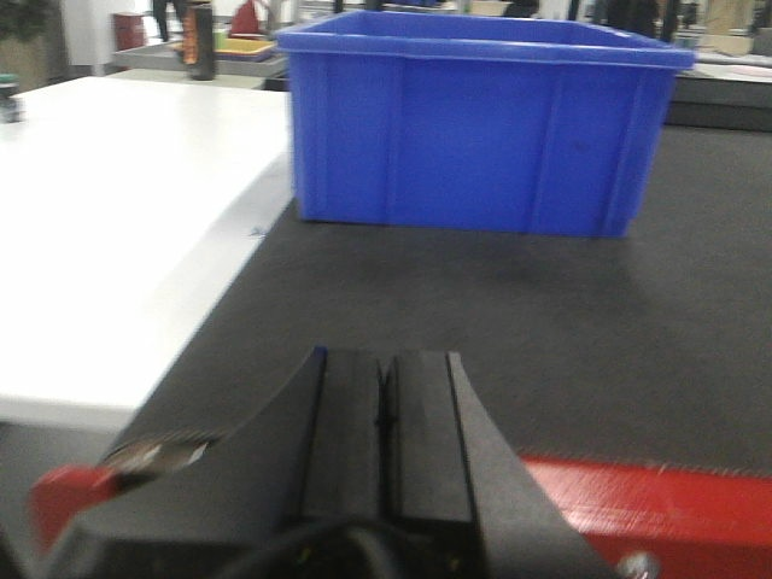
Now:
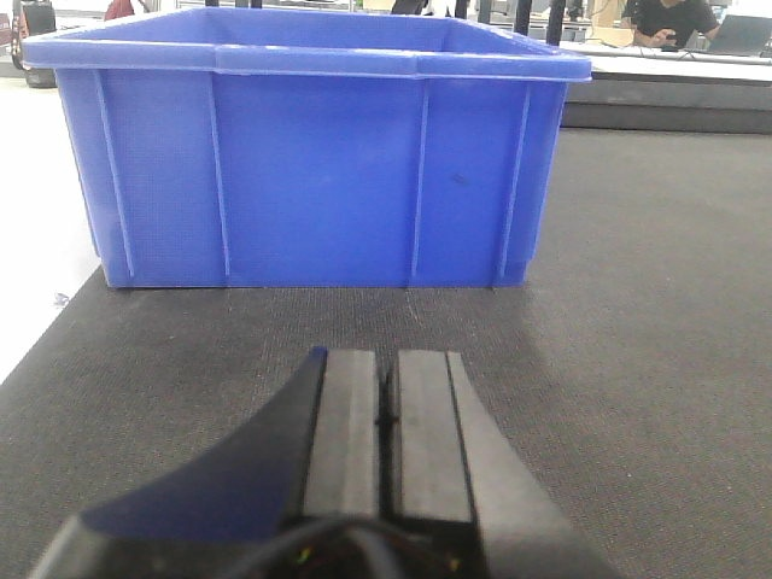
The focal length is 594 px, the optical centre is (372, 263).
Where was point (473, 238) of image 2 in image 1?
[586, 196]
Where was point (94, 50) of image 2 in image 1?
[321, 40]
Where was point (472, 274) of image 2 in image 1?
[582, 226]
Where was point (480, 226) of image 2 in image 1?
[593, 186]
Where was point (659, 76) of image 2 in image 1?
[766, 79]
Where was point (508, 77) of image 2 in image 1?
[626, 66]
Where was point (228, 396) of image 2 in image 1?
[402, 287]
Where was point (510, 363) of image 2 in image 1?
[613, 287]
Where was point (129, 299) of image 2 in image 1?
[318, 227]
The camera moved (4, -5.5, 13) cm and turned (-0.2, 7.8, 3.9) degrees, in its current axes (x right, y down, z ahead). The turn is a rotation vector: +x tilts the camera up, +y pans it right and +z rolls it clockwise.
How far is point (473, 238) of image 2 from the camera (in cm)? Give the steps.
In image 1: (586, 196)
Lens distortion: small
Without the rotation = (586, 196) rotated by (0.2, -7.8, -3.9) degrees = (494, 185)
Shift in y = 185 - 238 = -53 px
Pixels from centre = 185 - 263 = -78 px
Depth = (focal length · move down - pixels from centre · move ahead) / shift = (594 · (-5.5) - (-78) · 13) / (-53) = (-3267 - (-1014)) / (-53) = -2253 / (-53) = 42.5 cm
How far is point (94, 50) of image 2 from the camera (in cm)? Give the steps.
In image 1: (321, 40)
Lens distortion: small
Without the rotation = (321, 40) rotated by (0.2, -7.8, -3.9) degrees = (222, 39)
Shift in x = 222 - 94 = 128 px
Pixels from centre = 222 - 372 = -150 px
Depth = (focal length · move right - pixels from centre · move ahead) / shift = (594 · 4 - (-150) · 13) / 128 = (2376 - (-1950)) / 128 = 4326 / 128 = 33.8 cm
